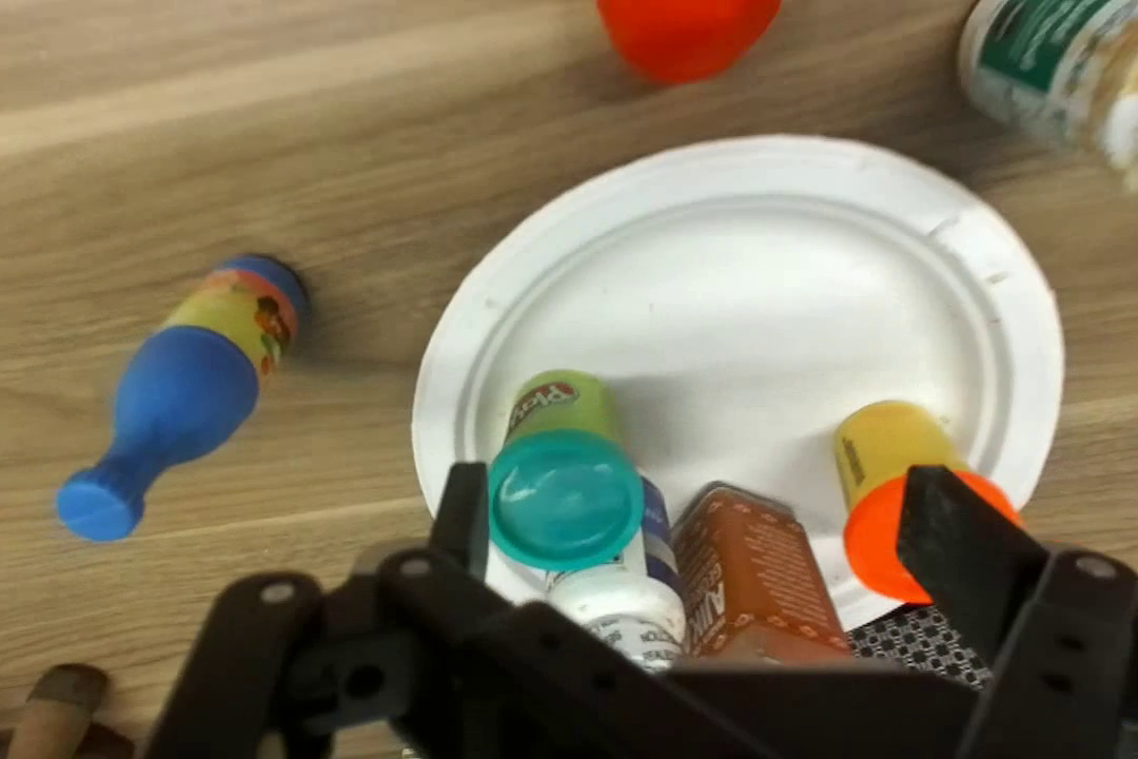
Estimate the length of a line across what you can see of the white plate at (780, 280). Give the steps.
Real size: about 20.6 cm
Edge pixels: (468, 277), (1050, 440)
Size in pixels = sqrt((1050 - 468)^2 + (440 - 277)^2) = 604 px
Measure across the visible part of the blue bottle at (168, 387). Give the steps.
Real size: about 3.2 cm
Edge pixels: (134, 355), (224, 441)
Size in pixels = sqrt((224 - 134)^2 + (441 - 355)^2) = 124 px
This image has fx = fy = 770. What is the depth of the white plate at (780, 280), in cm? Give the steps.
Depth = focal length * real size / size in pixels = 770 * 20.6 / 604 = 26.3 cm
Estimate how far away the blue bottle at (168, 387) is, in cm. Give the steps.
Depth = focal length * real size / size in pixels = 770 * 3.2 / 124 = 19.9 cm
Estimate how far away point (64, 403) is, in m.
0.285
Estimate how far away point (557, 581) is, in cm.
25.5
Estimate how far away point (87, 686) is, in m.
0.358
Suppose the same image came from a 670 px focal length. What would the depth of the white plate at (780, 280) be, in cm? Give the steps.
Depth = focal length * real size / size in pixels = 670 * 20.6 / 604 = 22.9 cm
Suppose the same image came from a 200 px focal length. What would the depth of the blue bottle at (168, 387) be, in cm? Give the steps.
Depth = focal length * real size / size in pixels = 200 * 3.2 / 124 = 5.2 cm
